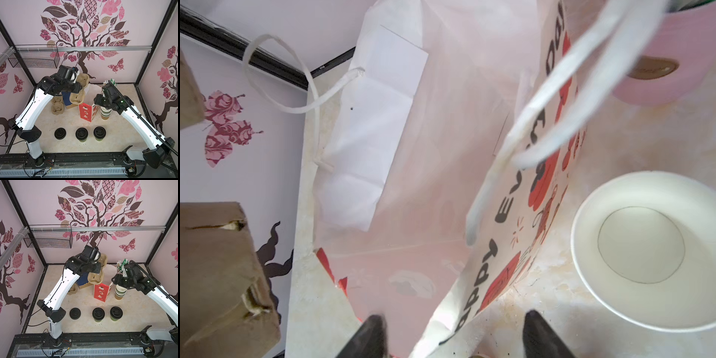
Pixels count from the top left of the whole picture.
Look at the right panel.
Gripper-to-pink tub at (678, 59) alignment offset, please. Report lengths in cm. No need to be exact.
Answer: right: 20 cm / up: 8 cm
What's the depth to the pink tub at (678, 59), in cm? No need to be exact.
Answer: 22 cm
